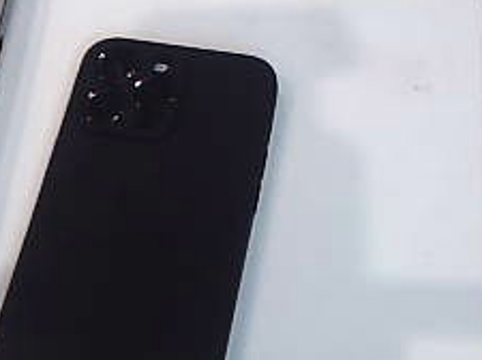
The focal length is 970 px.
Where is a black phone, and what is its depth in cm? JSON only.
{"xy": [106, 356], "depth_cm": 32.9}
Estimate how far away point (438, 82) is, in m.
0.384
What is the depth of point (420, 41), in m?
0.394
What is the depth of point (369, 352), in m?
0.334
